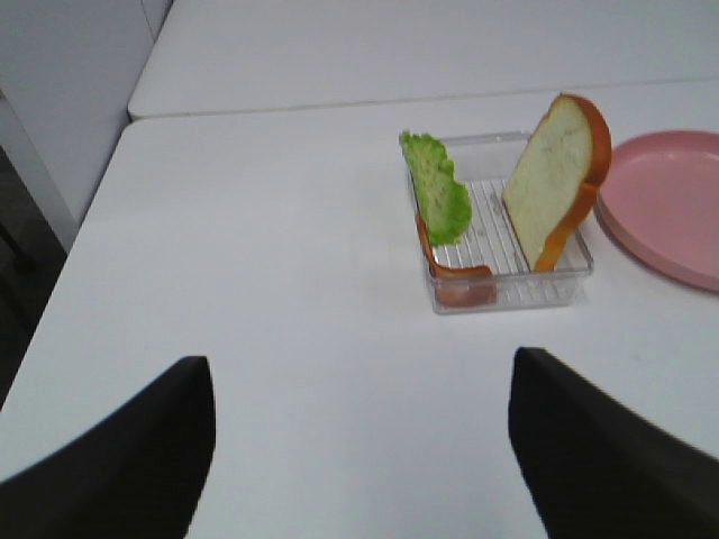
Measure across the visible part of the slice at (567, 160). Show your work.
True size ≈ 13.8 cm
Edge pixels: (522, 247), (596, 107)
Size in pixels = √((596 − 522)² + (247 − 107)²) = 158 px
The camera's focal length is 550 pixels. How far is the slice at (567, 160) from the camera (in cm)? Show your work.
Distance = focal length × true size ÷ size in pixels = 550 × 13.8 ÷ 158 = 48.0 cm
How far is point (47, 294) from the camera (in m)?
1.417
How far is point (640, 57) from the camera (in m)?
0.764
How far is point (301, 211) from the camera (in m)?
0.579
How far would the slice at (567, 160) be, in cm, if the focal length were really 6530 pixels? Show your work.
Distance = focal length × true size ÷ size in pixels = 6530 × 13.8 ÷ 158 = 570.3 cm
